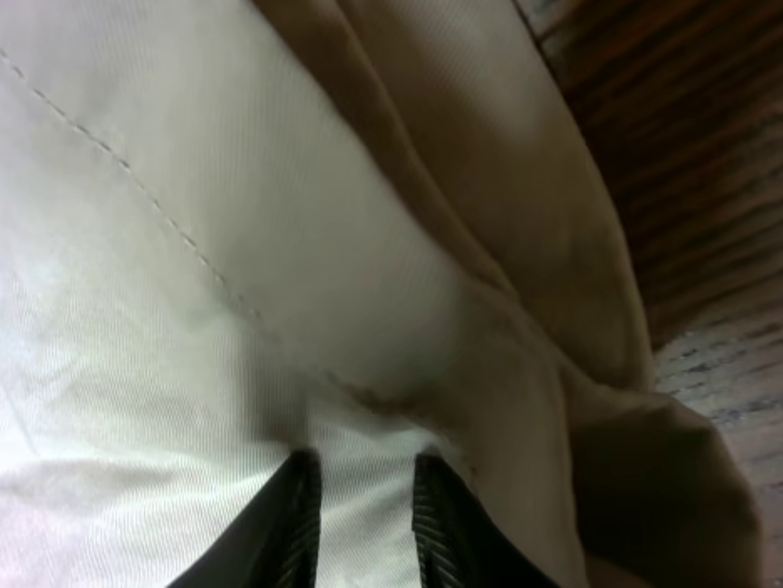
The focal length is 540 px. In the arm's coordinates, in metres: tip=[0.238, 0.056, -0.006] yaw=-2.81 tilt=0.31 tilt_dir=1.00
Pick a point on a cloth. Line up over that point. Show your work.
Cloth: pixel (231, 243)
Where the gripper would land: (365, 483)
Gap right in the picture ≈ -0.020 m
Gap up in the picture ≈ 0.044 m
Picture right, in the arm's axes = (cos(yaw), sin(yaw)) = (cos(-2.81), sin(-2.81)) = (-0.946, -0.326)
Picture up, in the arm's axes = (-sin(yaw), cos(yaw)) = (0.326, -0.946)
Move = gap right · picture right + gap up · picture up = -0.020 · (-0.946, -0.326) + 0.044 · (0.326, -0.946) = (0.033, -0.035) m
New position = tip + move = (0.238, 0.056) + (0.033, -0.035) = (0.271, 0.021) m
Distance to move = √(0.033² + (-0.035)²) = 0.048 m
Lined up before moving (within 0.02 m)? 0.048 ≥ 0.02, so no
